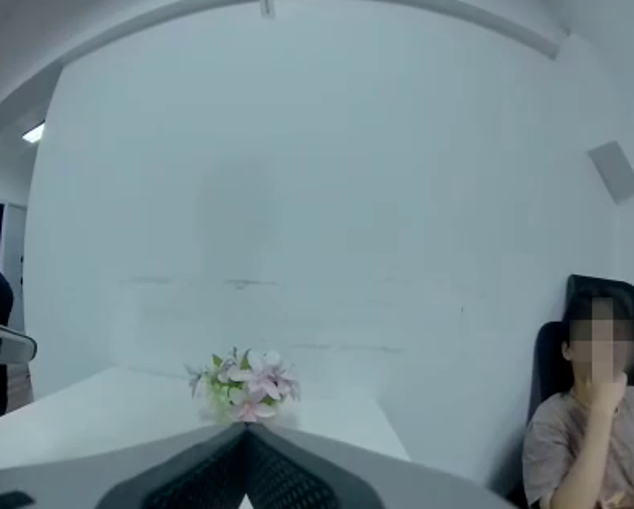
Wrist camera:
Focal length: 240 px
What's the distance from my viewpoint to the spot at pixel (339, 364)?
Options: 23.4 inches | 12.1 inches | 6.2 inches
23.4 inches

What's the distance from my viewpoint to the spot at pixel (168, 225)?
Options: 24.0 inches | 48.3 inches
24.0 inches

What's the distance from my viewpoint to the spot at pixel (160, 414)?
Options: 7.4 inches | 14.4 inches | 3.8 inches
14.4 inches

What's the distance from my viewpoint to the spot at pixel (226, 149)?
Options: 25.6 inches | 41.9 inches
25.6 inches

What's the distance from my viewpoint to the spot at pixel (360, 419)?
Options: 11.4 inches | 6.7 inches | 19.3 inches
19.3 inches

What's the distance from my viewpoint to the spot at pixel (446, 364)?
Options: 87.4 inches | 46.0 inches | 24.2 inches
24.2 inches

